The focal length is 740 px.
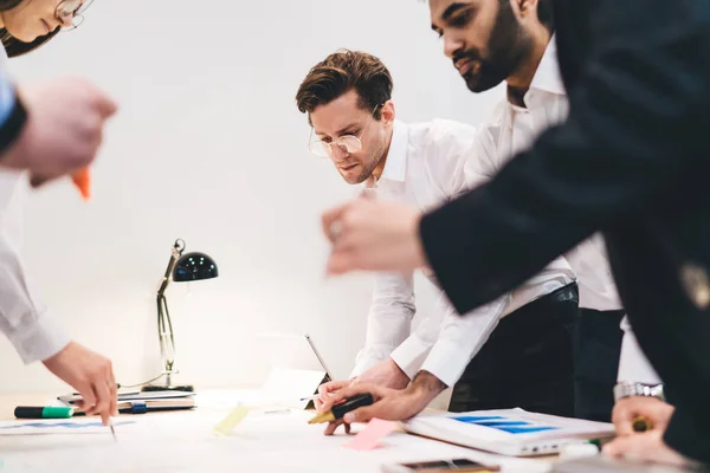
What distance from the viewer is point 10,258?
1.49 meters

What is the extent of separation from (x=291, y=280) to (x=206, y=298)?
361 millimetres

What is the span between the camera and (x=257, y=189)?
10.1ft

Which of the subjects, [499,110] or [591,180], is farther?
[499,110]

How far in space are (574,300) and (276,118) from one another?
62.3 inches

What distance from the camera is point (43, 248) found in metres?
2.79

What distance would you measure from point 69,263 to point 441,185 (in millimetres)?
1445

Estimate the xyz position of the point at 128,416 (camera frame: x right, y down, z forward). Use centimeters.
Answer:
(-57, 45, 187)

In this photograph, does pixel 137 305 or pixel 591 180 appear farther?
pixel 137 305

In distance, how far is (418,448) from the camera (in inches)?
50.9

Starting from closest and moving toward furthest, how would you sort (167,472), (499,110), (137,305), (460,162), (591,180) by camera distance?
(591,180), (167,472), (499,110), (460,162), (137,305)

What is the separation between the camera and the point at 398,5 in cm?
334

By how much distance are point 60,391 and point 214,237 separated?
2.68 feet

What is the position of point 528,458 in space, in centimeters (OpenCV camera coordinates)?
(27, 35, 116)

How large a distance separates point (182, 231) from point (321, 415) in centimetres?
168

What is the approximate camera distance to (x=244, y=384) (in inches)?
114

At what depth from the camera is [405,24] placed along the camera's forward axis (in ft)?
11.0

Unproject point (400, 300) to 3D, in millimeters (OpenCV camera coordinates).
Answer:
(148, 209, 2402)

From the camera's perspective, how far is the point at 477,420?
143 cm

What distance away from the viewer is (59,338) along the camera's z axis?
1.50m

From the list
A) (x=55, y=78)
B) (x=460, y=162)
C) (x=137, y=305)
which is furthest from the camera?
(x=137, y=305)

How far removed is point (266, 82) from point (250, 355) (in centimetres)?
114
